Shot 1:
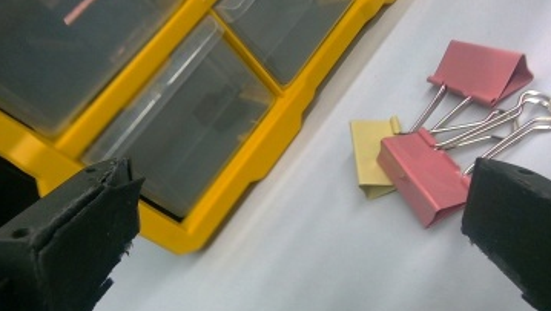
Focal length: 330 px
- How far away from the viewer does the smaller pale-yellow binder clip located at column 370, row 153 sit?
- ~18.1cm
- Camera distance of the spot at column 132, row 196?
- ~8.7cm
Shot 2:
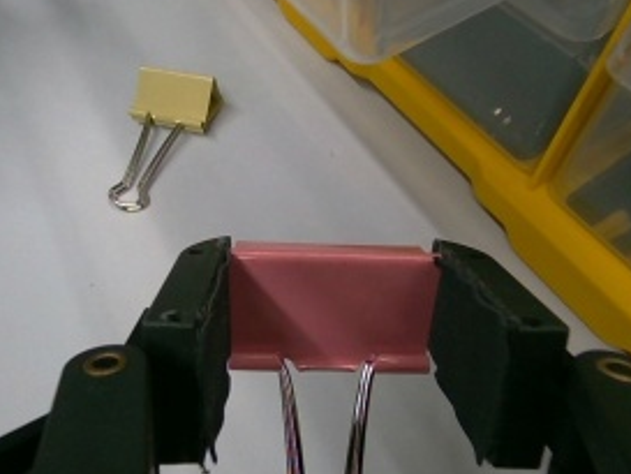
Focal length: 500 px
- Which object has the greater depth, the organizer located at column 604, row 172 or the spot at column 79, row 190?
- the spot at column 79, row 190
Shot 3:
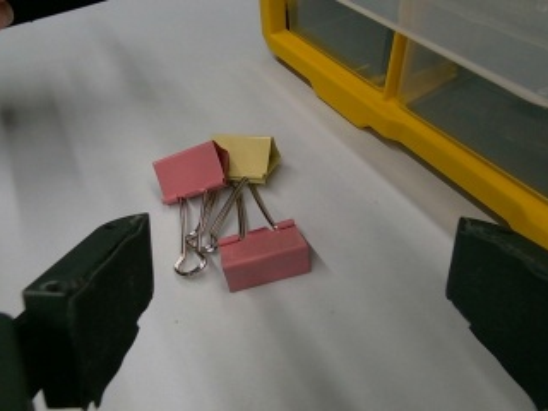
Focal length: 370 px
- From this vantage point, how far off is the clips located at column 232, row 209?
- ~21.7cm
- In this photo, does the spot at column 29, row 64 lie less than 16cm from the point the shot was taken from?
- no
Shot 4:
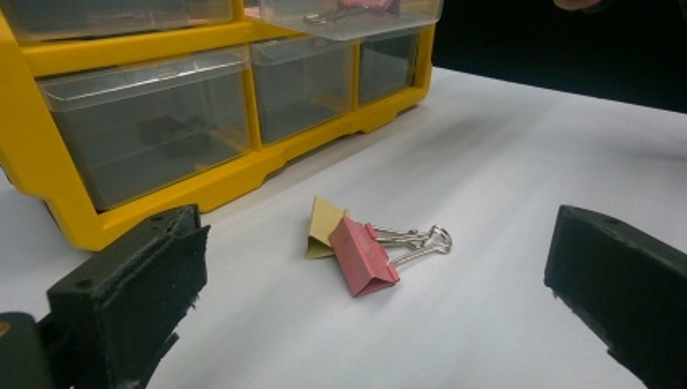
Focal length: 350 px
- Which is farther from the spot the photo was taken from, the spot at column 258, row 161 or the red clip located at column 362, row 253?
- the spot at column 258, row 161
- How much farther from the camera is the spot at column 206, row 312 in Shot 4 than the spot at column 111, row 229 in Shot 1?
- 11.2cm
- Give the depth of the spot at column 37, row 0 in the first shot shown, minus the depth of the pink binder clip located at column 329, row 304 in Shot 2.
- 7.6cm
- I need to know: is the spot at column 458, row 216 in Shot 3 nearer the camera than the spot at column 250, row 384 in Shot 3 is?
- no
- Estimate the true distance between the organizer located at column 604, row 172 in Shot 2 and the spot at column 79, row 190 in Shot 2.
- ~22.2cm
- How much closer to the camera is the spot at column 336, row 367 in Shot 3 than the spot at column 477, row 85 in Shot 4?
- 36.5cm
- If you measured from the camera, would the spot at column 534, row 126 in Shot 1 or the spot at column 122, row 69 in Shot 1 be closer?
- the spot at column 534, row 126 in Shot 1
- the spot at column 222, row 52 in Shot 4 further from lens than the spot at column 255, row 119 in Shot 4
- no
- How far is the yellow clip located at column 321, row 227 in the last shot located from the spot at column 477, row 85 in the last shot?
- ~41.7cm
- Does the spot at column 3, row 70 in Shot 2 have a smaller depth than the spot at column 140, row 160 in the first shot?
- no
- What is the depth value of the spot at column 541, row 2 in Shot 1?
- ~19.4cm
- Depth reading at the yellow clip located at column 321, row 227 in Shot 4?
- ~21.9cm
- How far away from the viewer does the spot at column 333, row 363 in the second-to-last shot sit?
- ~16.2cm
